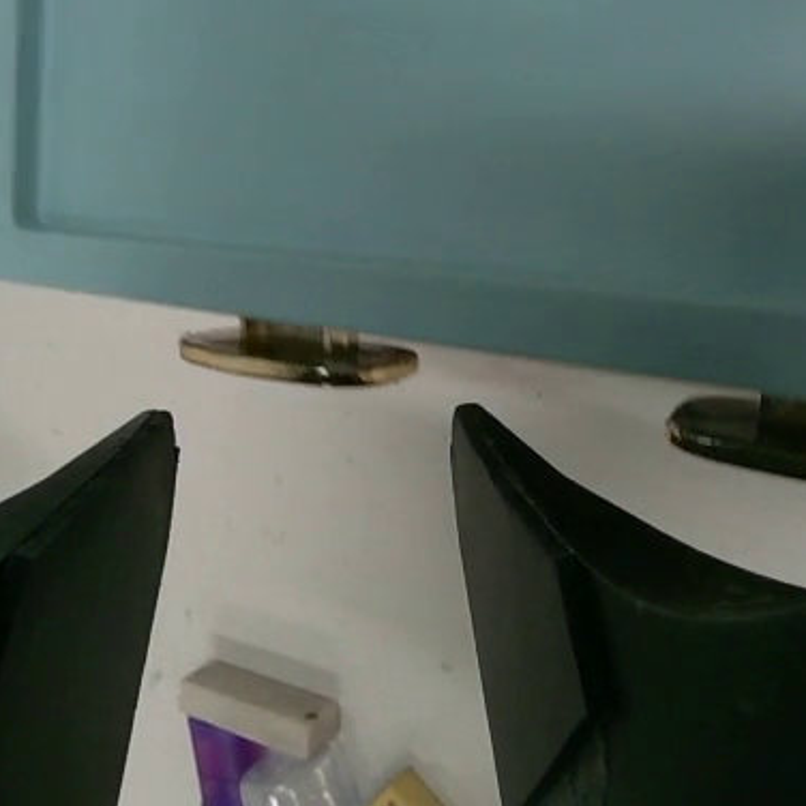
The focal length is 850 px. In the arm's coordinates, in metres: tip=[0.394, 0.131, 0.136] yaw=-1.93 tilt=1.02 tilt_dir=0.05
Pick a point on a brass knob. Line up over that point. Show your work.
Brass knob: pixel (296, 354)
Spot straight below the gripper: (528, 388)
Gap right in the image ≈ 0.009 m, after correcting for the viewing angle (in raw pixels, the point is left of the landing spot)
Gap up in the image ≈ 0.012 m
Image right, in the arm's axes = (cos(yaw), sin(yaw)) = (cos(-1.93), sin(-1.93)) = (-0.352, -0.936)
Image up, in the arm's axes = (-sin(yaw), cos(yaw)) = (0.936, -0.352)
Move = gap right × image right + gap up × image up = 0.009 × (-0.352, -0.936) + 0.012 × (0.936, -0.352) = (0.008, -0.013) m
Goal = tip + move = (0.394, 0.131) + (0.008, -0.013) = (0.402, 0.118) m
Length of the move = √(0.008² + (-0.013)²) = 0.015 m
Already lined up (within 0.02 m)? 0.015 < 0.02, so yes
